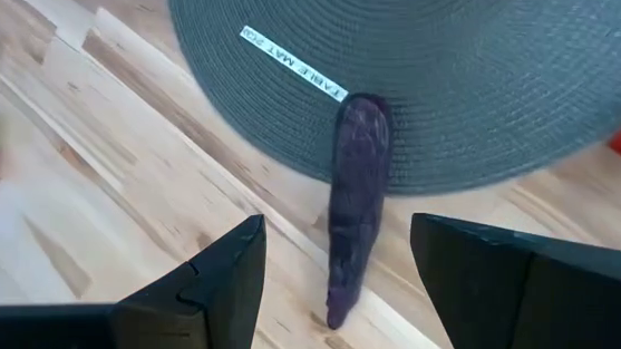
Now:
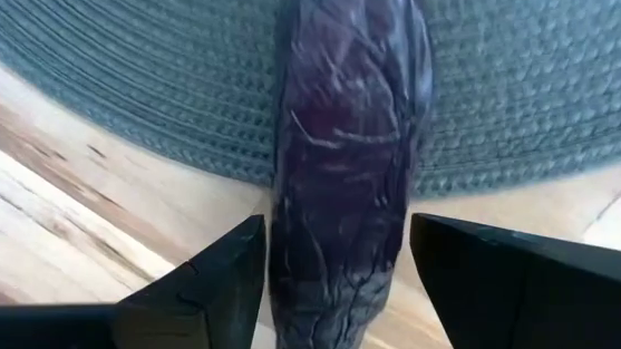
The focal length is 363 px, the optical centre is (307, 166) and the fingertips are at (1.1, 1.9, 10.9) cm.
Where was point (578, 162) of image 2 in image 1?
[481, 181]
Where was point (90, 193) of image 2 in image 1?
[259, 187]
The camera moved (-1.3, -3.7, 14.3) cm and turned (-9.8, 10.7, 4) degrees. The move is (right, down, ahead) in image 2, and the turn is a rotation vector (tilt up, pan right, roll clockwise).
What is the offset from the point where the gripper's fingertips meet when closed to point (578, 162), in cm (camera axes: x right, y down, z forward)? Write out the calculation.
In image 1: (481, 181)
Lens distortion: small
Without the rotation = (481, 181) rotated by (9.8, -10.7, -4) degrees = (403, 110)
Disparity in x = 403 - 578 = -175 px
Pixels from centre = 403 - 307 = 96 px
Depth = (focal length · move right - pixels from centre · move ahead) / disparity = (363 · (-1.3) - 96 · 14.3) / (-175) = (-471.9 - 1372.8) / (-175) = -1844.7 / (-175) = 10.5 cm
Right of the camera = (x - centre x) · depth / focal length = (578 - 307) · 10.5 / 363 = 7.8 cm
Down from the camera = (y - centre y) · depth / focal length = (162 - 166) · 10.5 / 363 = -0.1 cm
Offset = (right, down, depth) - fingertips = (7.8, -0.1, 10.5) - (1.1, 1.9, 10.9) = (6.7, -2.0, -0.4) cm
Would closing now pinch that exact spot? no
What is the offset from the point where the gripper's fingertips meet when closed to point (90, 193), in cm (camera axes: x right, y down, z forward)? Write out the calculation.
In image 1: (259, 187)
Lens distortion: small
Without the rotation = (259, 187) rotated by (9.8, -10.7, -4) degrees = (186, 130)
Disparity in x = 186 - 90 = 96 px
Pixels from centre = 186 - 307 = -121 px
Depth = (focal length · move right - pixels from centre · move ahead) / disparity = (363 · (-1.3) - (-121) · 14.3) / 96 = (-471.9 - (-1730.3)) / 96 = 1258.4 / 96 = 13.1 cm
Right of the camera = (x - centre x) · depth / focal length = (90 - 307) · 13.1 / 363 = -7.8 cm
Down from the camera = (y - centre y) · depth / focal length = (193 - 166) · 13.1 / 363 = 1.0 cm
Offset = (right, down, depth) - fingertips = (-7.8, 1.0, 13.1) - (1.1, 1.9, 10.9) = (-8.9, -0.9, 2.2) cm
Would closing now pinch that exact spot? no
